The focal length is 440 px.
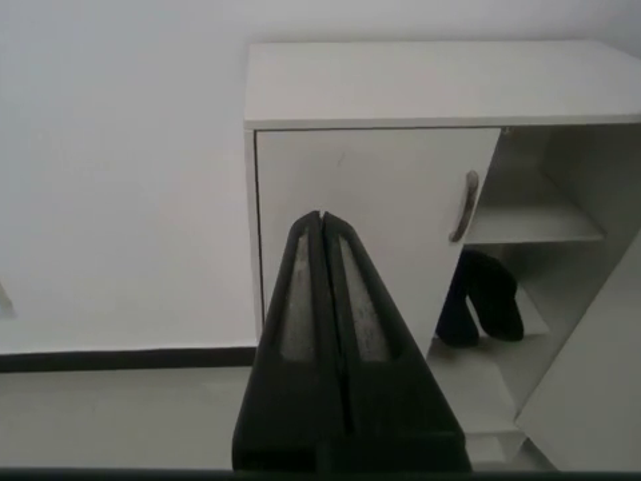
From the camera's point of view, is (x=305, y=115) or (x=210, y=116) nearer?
(x=305, y=115)

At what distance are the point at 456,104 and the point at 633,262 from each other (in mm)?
376

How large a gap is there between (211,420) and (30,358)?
497 mm

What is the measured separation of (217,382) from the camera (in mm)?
1102

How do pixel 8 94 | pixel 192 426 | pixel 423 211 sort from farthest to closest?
pixel 192 426 > pixel 8 94 > pixel 423 211

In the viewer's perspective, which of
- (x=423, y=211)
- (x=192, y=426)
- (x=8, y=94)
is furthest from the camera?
(x=192, y=426)

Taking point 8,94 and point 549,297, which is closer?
point 8,94

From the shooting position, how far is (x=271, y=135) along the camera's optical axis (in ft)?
1.40

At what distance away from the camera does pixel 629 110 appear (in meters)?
0.49

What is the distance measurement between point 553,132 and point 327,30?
0.45m

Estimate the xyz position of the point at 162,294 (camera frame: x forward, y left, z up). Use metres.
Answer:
(0.968, 0.364, -0.124)

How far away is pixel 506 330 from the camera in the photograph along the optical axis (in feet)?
2.69

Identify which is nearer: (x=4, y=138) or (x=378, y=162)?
(x=378, y=162)

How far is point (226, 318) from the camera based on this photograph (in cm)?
103.9

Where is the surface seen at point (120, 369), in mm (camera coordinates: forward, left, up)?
(1103, 530, -341)

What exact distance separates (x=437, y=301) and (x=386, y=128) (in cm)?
29.0

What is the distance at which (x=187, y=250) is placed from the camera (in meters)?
0.90

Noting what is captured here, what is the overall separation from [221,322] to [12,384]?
582 millimetres

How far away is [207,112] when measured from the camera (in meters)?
0.72

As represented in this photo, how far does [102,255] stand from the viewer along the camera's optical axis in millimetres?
879

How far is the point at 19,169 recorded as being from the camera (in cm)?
74.2

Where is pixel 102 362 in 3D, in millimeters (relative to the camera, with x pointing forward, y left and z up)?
(1075, 567, -317)

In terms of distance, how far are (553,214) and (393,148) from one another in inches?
16.12
